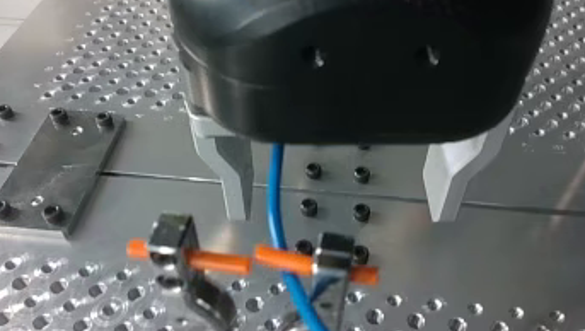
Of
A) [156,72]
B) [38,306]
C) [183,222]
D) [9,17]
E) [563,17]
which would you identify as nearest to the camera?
[183,222]

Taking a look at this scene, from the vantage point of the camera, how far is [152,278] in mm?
268

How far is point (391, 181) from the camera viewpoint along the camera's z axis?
31.6cm

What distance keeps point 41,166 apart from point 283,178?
14.6 cm

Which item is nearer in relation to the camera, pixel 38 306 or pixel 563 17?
pixel 38 306

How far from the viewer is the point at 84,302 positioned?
259 mm

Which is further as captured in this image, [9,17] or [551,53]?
[9,17]

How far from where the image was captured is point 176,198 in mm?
306

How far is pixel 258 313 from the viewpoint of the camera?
0.254m

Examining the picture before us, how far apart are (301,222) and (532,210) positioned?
13.6cm

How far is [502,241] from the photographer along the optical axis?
285mm

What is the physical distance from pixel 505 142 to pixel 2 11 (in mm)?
1749

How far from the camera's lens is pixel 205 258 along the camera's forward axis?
0.085 metres

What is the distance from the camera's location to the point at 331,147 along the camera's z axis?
336 millimetres

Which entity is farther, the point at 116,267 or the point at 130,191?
the point at 130,191

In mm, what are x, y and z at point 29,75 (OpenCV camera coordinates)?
(-193, -66, 389)

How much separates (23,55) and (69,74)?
4.8cm

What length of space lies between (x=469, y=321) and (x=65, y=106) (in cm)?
29.3

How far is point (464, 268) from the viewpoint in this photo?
0.273m

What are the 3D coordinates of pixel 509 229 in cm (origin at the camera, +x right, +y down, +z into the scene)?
(12.3, 3.6, 29.1)

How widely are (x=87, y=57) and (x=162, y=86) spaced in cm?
7.5

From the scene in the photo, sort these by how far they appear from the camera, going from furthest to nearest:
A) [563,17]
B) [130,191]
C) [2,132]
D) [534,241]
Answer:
[563,17], [2,132], [130,191], [534,241]

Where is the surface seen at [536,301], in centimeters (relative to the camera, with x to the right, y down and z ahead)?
(12.4, 6.9, 25.9)
